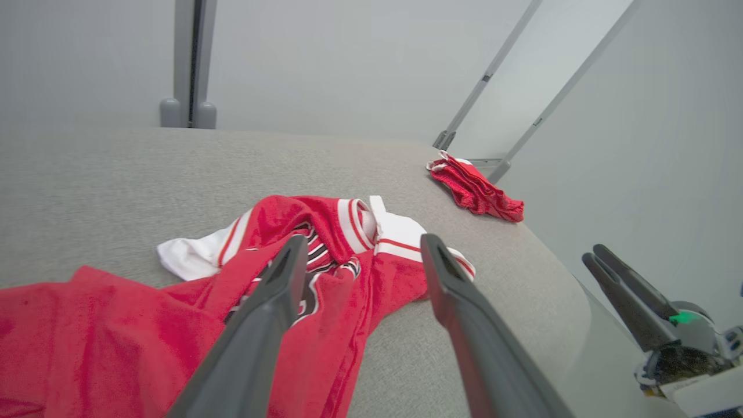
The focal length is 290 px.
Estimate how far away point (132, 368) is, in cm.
13.4
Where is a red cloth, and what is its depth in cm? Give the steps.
Location: (478, 196)
Opposite edges: (464, 207), (485, 178)
Size in pixels = √((485 − 464)² + (207 − 178)²) = 36 px
Physical size ≈ 5.9 cm
Depth = focal length × physical size ÷ size in pixels = 290 × 5.9 ÷ 36 = 47.5 cm
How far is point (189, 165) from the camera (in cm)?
30.4
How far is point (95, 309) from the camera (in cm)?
15.2
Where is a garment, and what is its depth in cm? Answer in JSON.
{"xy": [107, 338], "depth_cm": 14.1}
